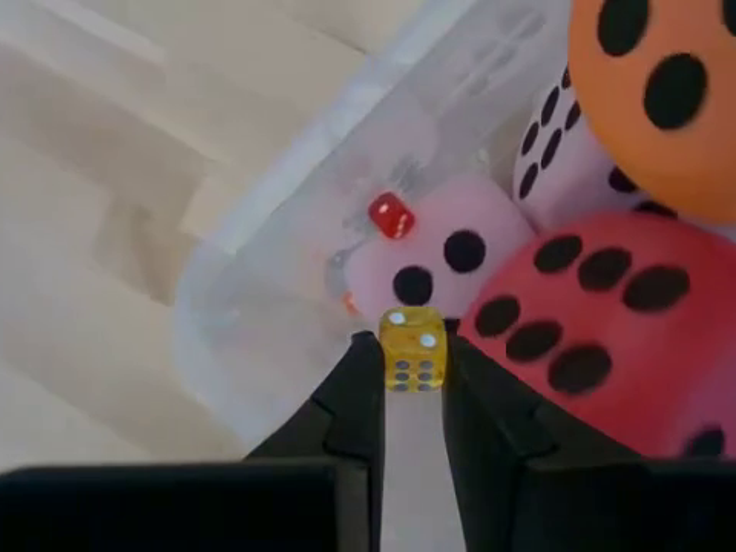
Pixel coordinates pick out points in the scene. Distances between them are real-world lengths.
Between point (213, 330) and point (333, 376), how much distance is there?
0.789 feet

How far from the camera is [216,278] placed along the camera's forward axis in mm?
304

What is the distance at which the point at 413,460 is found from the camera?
0.29 m

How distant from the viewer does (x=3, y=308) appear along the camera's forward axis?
0.33 meters

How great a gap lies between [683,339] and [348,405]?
0.09m

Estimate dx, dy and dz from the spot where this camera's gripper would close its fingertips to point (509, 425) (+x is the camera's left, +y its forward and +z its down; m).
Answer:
(-0.008, -0.042, 0.002)

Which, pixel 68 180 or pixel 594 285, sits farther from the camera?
pixel 68 180

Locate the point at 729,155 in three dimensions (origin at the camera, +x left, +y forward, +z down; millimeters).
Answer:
(-79, 108, -26)

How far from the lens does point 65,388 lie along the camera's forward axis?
12.85 inches

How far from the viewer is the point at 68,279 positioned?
32.0cm

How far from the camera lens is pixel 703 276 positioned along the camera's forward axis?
4.92 inches

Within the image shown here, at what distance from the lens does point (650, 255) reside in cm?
13.7

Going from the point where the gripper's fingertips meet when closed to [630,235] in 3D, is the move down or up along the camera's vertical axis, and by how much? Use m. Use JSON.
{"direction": "up", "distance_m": 0.030}

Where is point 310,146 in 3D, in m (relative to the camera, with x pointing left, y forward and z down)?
(0.033, 0.289, -0.075)

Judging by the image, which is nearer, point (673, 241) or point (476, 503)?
point (476, 503)

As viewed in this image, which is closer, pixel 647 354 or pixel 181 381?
pixel 647 354

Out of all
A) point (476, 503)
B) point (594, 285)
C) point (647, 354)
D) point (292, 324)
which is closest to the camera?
point (476, 503)

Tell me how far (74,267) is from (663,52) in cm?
33.1

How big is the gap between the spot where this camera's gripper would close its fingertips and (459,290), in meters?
0.10

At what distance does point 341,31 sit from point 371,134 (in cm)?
6.1

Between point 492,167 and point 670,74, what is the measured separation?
0.16m

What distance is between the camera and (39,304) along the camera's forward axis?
324mm

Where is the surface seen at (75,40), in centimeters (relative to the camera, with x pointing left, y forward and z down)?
(18.1, 30.6, -14.6)

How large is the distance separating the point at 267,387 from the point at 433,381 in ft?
0.72

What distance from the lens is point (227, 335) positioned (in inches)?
12.05

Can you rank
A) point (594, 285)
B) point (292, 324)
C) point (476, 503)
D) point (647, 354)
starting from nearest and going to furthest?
1. point (476, 503)
2. point (647, 354)
3. point (594, 285)
4. point (292, 324)

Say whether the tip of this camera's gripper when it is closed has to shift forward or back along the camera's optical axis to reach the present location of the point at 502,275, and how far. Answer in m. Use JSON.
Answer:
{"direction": "forward", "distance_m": 0.066}
